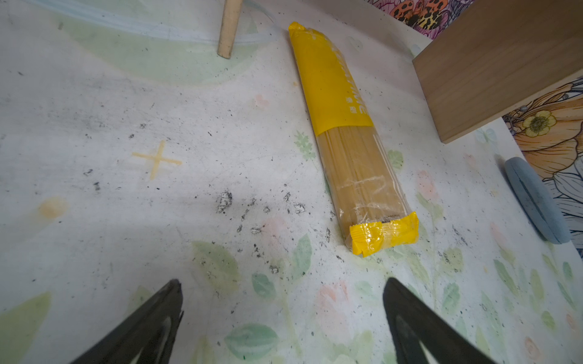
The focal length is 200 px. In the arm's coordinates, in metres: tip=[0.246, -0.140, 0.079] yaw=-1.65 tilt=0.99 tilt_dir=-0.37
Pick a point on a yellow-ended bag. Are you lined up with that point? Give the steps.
Yellow-ended bag: at (356, 150)
Spot straight below the gripper: (244, 291)
Gap right in the picture ≈ 0.103 m
Gap up in the picture ≈ 0.123 m
Picture right, in the arm's axes = (cos(yaw), sin(yaw)) = (cos(-1.65), sin(-1.65)) = (-0.079, -0.997)
Picture up, in the arm's axes = (-sin(yaw), cos(yaw)) = (0.997, -0.079)
Move = gap right · picture right + gap up · picture up = 0.103 · (-0.079, -0.997) + 0.123 · (0.997, -0.079) = (0.114, -0.112) m
Target = tip + move = (0.246, -0.140) + (0.114, -0.112) = (0.360, -0.252) m
Length of the move = √(0.114² + (-0.112)²) = 0.160 m
Lined up (within 0.02 m)? 0.160 ≥ 0.02, so no
